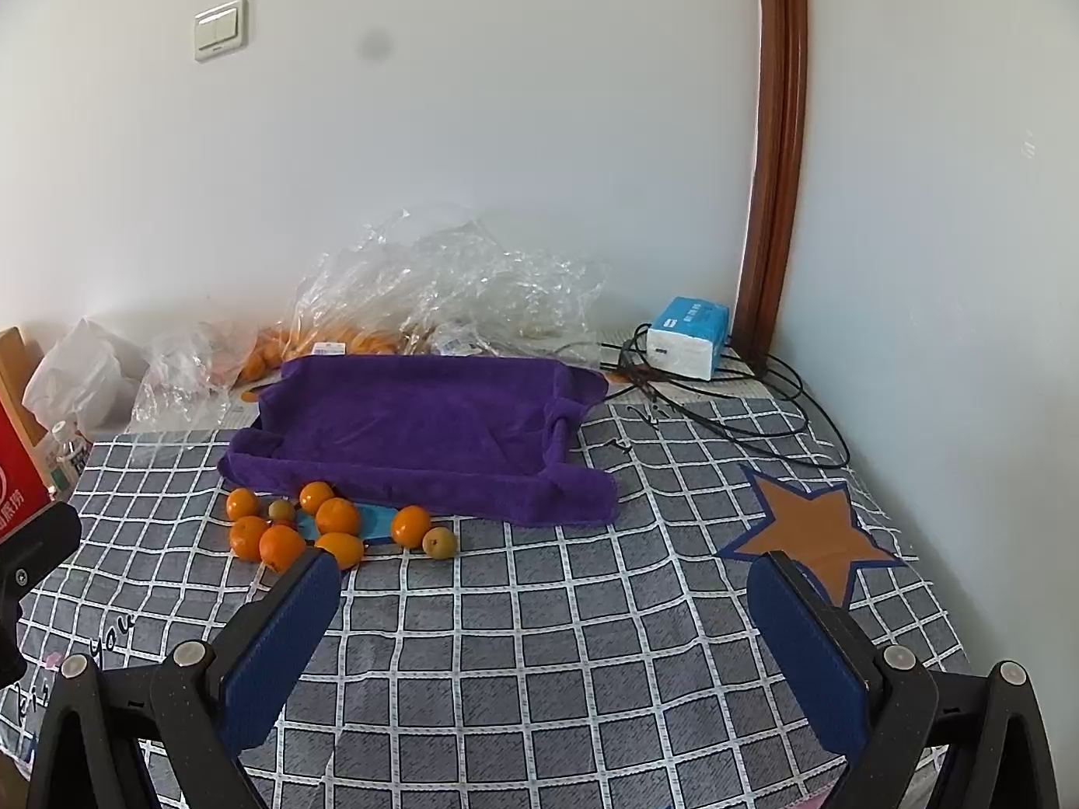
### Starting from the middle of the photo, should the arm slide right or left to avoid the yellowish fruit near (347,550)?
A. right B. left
A

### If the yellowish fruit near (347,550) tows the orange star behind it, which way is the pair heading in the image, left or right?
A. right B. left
B

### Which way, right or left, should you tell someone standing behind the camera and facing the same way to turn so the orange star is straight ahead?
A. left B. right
B

